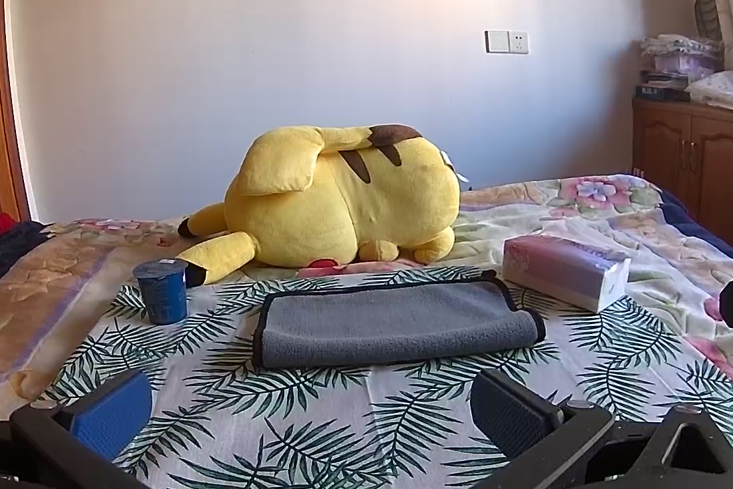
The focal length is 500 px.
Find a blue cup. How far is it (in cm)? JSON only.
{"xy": [161, 292], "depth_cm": 56.7}
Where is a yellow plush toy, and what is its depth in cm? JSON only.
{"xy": [344, 203], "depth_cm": 77.5}
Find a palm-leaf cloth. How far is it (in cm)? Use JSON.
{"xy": [297, 431], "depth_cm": 38.2}
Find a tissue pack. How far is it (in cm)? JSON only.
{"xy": [567, 272], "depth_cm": 54.8}
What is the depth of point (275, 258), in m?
0.760
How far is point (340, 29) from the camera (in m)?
1.634
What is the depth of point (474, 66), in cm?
166.9
